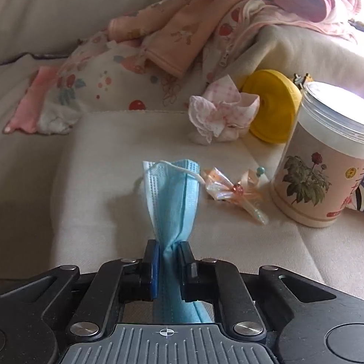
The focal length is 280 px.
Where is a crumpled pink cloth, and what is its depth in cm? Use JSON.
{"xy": [221, 113], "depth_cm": 26.9}
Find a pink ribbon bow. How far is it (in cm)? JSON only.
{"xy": [233, 192], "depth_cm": 22.6}
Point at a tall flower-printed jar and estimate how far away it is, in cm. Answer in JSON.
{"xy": [324, 154], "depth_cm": 17.2}
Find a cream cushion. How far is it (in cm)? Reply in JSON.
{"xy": [106, 144], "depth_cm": 27.3}
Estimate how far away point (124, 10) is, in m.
0.707
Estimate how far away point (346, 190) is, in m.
0.181
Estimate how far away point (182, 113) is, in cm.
33.7
